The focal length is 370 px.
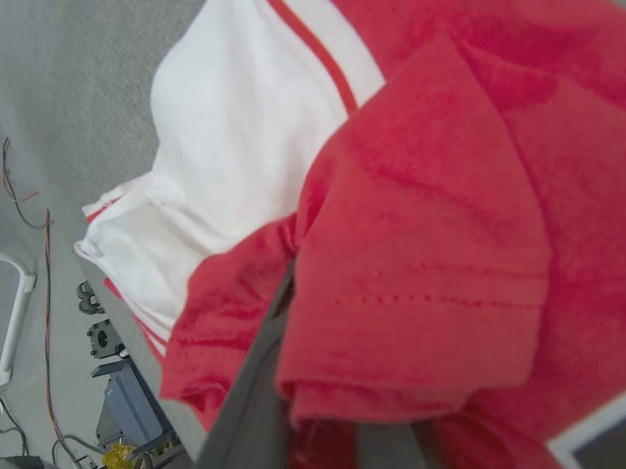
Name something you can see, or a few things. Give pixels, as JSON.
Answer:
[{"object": "red cloth", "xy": [429, 224]}]

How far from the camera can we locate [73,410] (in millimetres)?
842

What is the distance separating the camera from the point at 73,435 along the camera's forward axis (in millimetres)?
852

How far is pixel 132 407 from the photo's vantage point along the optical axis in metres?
0.426

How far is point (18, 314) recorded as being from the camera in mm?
943

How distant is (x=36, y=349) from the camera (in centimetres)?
93.4

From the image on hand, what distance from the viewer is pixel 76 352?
82.8 cm

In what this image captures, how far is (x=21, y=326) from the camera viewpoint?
974mm
